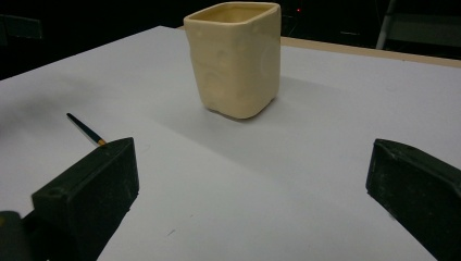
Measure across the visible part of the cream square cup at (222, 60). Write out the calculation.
True size ≈ 9.9 cm
Edges: (191, 60), (279, 60)
Size in pixels = 279 − 191 = 88 px
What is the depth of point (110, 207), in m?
0.071
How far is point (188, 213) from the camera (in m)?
0.192
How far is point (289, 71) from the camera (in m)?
0.368
